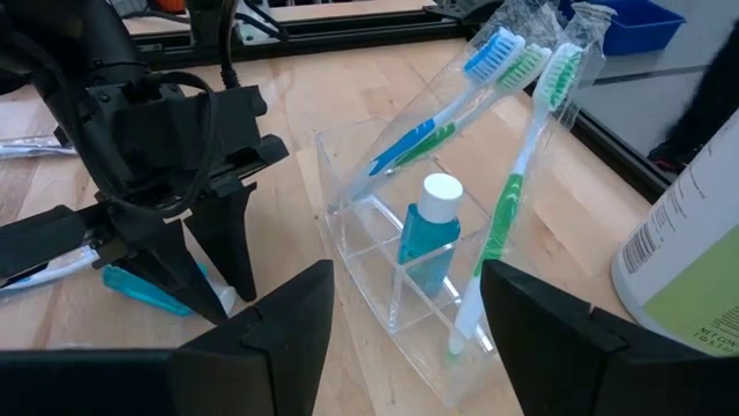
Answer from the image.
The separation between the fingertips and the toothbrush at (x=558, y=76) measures 12.2 cm.
